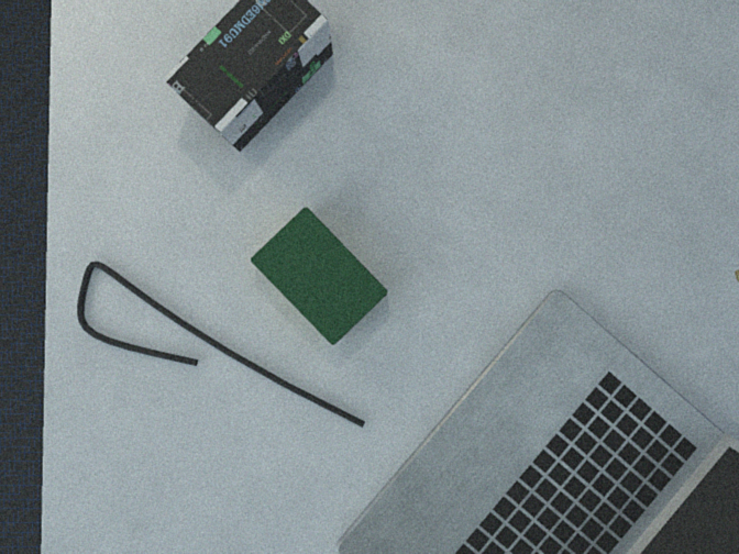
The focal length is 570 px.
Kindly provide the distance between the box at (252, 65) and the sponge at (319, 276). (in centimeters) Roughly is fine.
18
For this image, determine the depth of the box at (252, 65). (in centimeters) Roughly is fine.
47
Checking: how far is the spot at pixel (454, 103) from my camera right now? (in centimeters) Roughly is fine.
54
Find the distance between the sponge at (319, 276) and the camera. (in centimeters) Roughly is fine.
51
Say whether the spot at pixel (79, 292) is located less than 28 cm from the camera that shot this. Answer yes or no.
no
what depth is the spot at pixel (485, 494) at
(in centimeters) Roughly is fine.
53
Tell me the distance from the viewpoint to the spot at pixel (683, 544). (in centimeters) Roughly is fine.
50
